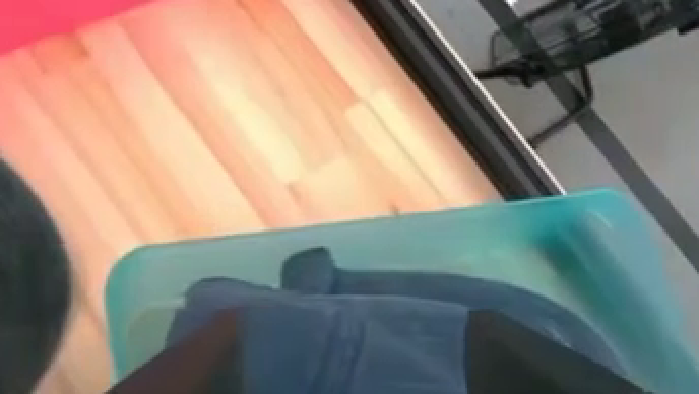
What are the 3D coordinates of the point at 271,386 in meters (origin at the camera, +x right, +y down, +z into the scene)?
(-0.024, 0.058, 0.198)

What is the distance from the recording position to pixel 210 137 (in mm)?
341

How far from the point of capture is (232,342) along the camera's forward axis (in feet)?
0.29

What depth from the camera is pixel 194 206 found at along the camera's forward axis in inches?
12.72

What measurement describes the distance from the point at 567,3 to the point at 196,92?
1.23 meters

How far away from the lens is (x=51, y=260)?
0.27 metres

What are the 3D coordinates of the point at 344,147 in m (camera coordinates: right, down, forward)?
(-0.004, -0.027, 0.367)

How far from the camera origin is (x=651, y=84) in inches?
72.90

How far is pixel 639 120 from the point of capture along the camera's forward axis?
177.8 cm

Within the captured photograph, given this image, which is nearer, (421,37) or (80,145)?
(80,145)

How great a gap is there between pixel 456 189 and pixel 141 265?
0.660 ft

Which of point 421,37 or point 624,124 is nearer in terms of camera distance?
point 421,37

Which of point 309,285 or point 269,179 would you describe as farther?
point 269,179

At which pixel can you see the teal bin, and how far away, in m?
[610, 260], 0.333 m

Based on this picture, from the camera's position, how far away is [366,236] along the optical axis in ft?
0.95

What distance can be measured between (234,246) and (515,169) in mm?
192

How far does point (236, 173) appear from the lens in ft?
1.11

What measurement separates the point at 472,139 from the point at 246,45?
14.0 centimetres

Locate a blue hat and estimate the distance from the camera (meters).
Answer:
(346, 384), 0.204 meters
